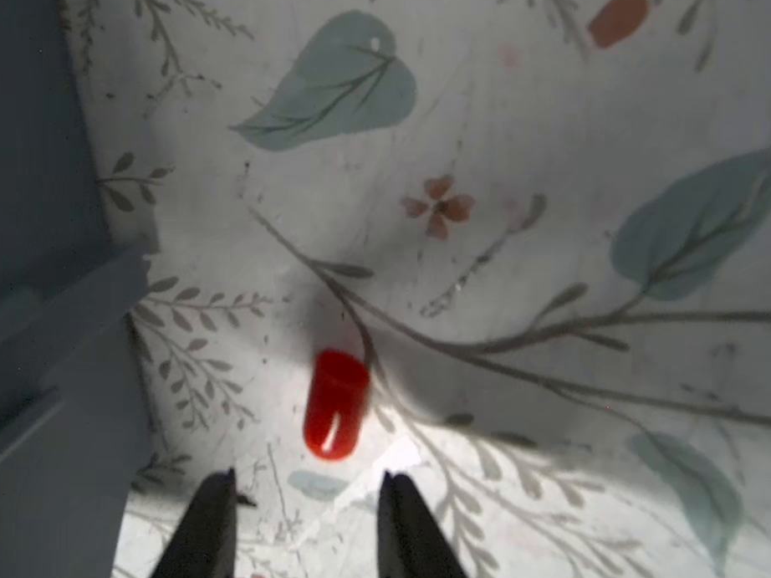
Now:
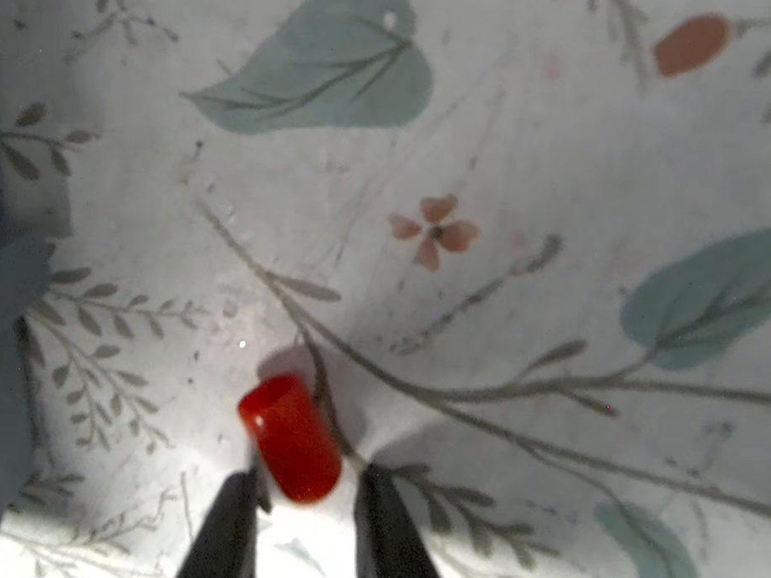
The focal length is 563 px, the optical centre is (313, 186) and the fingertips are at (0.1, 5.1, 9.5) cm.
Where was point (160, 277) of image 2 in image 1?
[231, 276]
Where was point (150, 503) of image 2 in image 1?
[246, 475]
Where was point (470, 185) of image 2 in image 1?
[460, 163]
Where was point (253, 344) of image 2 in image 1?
[309, 322]
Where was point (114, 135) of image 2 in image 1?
[183, 168]
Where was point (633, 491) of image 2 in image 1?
[658, 420]
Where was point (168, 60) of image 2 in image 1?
[216, 104]
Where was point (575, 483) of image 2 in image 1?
[604, 417]
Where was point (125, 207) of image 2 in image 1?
[198, 223]
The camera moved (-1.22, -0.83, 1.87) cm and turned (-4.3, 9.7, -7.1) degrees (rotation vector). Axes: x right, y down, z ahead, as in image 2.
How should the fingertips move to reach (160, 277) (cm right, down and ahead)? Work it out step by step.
Match in image 1: (231, 276)
Lens distortion: small
Corrected for the turn = (231, 276) rotated by (4.3, -9.7, 7.1) degrees = (123, 219)
Disparity in y = 219 − 277 = -58 px
Pixels from centre = 219 − 186 = 33 px
Depth = (focal length × move down − pixels from centre × move ahead) / disparity = (563 × (-0.83) − 33 × 1.87) / (-58) = (-467.29 − 61.71) / (-58) = -529 / (-58) = 9.1 cm
Right of the camera = (x − centre x) × depth / focal length = (160 − 313) × 9.1 / 563 = -2.5 cm
Down from the camera = (y − centre y) × depth / focal length = (277 − 186) × 9.1 / 563 = 1.5 cm
Offset = (right, down, depth) − fingertips = (-2.5, 1.5, 9.1) − (0.1, 5.1, 9.5) = (-2.6, -3.6, -0.4) cm
Between the fingers? no
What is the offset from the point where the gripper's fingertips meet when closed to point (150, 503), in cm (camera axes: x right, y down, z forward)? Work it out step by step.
Match in image 1: (246, 475)
Lens distortion: small
Corrected for the turn = (246, 475) rotated by (4.3, -9.7, 7.1) degrees = (117, 417)
Disparity in y = 417 − 503 = -86 px
Pixels from centre = 417 − 186 = 231 px
Depth = (focal length × move down − pixels from centre × move ahead) / disparity = (563 × (-0.83) − 231 × 1.87) / (-86) = (-467.29 − 431.97) / (-86) = -899.26 / (-86) = 10.5 cm
Right of the camera ≈ -3.0 cm
Down from the camera ≈ 5.5 cm
Offset = (right, down, depth) − fingertips = (-3.0, 5.5, 10.5) − (0.1, 5.1, 9.5) = (-3.1, 0.4, 1.0) cm
Between the fingers? maybe
